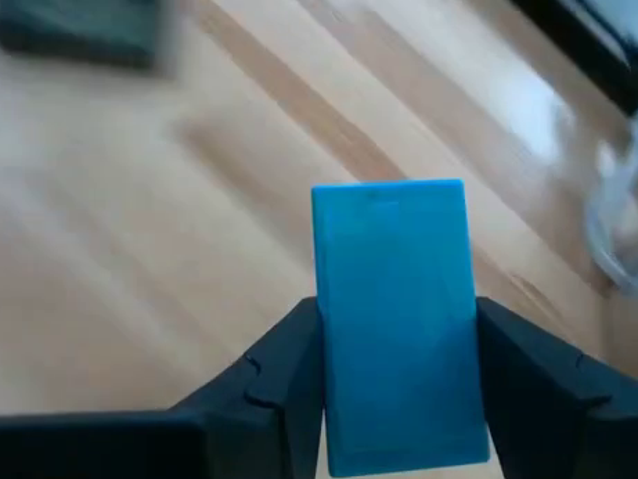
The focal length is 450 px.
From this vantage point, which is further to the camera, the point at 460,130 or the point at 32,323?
the point at 460,130

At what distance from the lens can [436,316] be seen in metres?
0.091

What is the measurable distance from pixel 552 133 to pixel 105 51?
0.674 feet

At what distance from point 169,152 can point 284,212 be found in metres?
0.051

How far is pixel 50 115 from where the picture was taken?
0.179 metres

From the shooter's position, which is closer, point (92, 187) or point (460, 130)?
point (92, 187)

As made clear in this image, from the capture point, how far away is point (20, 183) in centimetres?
17.1

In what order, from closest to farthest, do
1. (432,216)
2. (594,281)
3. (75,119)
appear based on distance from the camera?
(432,216) → (75,119) → (594,281)

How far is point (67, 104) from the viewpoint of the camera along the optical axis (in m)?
0.181

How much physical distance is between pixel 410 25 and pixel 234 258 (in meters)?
0.146

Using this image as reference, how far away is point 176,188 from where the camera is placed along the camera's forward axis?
18.0 cm

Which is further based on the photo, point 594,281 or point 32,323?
point 594,281

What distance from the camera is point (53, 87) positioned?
0.596 ft

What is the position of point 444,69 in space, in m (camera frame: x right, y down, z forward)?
(0.063, -0.084, 0.217)

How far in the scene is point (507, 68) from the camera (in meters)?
0.224

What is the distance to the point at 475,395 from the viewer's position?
0.289 ft

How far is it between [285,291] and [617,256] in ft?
0.509

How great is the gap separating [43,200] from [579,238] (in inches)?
8.94

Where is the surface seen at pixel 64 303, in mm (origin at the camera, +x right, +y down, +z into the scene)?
(-87, 22, 163)

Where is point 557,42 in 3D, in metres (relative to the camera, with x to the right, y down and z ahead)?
(0.130, -0.108, 0.232)

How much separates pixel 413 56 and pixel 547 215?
10.1cm

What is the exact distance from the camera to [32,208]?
16.9cm

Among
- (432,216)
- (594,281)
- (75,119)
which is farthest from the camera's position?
(594,281)
